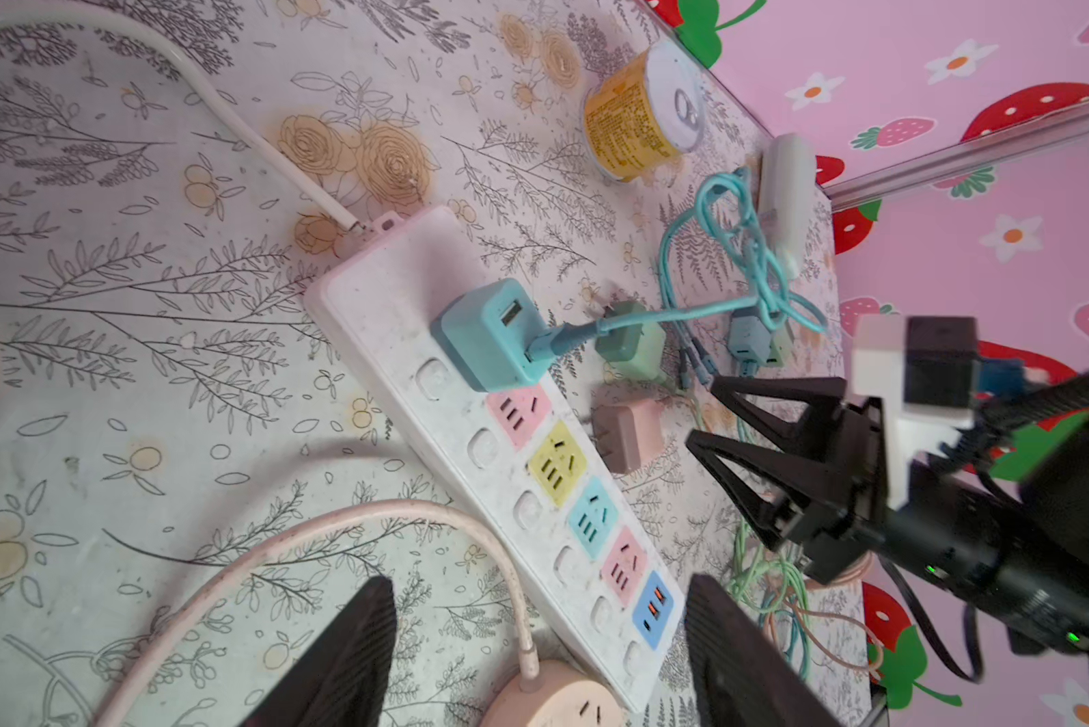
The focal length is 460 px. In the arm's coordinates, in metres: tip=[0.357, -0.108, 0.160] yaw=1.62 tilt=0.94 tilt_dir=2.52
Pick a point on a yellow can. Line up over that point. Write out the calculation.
Yellow can: pixel (642, 119)
Going straight down, the gripper lands at: (346, 530)
Gap right in the picture ~ 0.169 m
Gap up in the picture ~ 0.234 m
Picture right, in the arm's axes = (cos(yaw), sin(yaw)) = (cos(1.62), sin(1.62)) = (-0.049, 0.999)
Picture up, in the arm's axes = (-sin(yaw), cos(yaw)) = (-0.999, -0.049)
Move = gap right * picture right + gap up * picture up = 0.169 * (-0.049, 0.999) + 0.234 * (-0.999, -0.049) = (-0.242, 0.157) m
New position = tip + move = (0.357, -0.108) + (-0.242, 0.157) = (0.115, 0.049) m
Distance to move = sqrt((-0.242)**2 + 0.157**2) = 0.288 m
Lined up before the move (within 0.02 m)? 0.288 >= 0.02, so no
